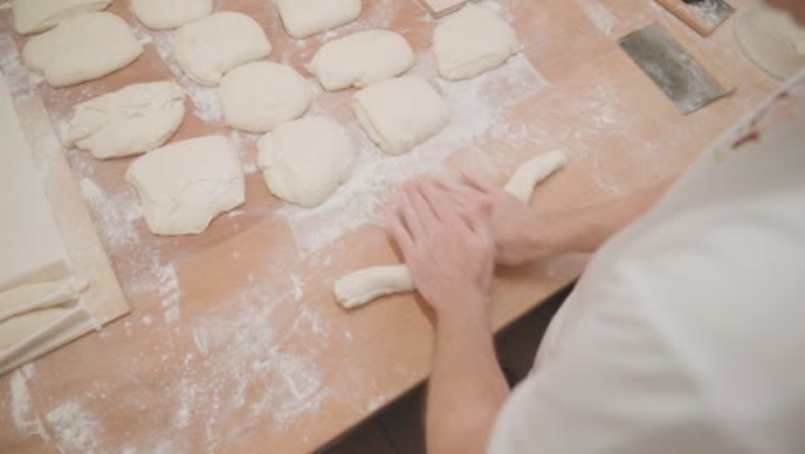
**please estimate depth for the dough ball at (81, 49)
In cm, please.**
About 96.2cm

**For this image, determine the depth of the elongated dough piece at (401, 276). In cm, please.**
About 83.8cm

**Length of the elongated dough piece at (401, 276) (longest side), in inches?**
About 12.8in

